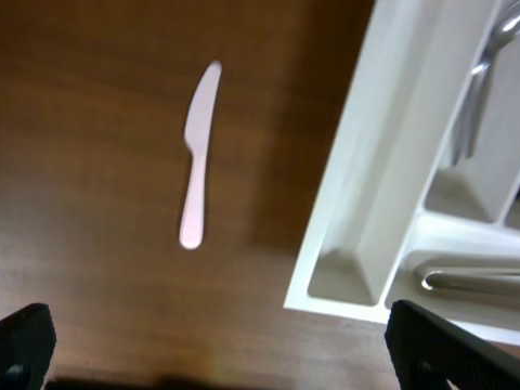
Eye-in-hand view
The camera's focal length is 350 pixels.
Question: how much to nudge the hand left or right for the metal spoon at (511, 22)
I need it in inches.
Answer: right: 9.9

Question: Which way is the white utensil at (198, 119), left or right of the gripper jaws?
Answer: left

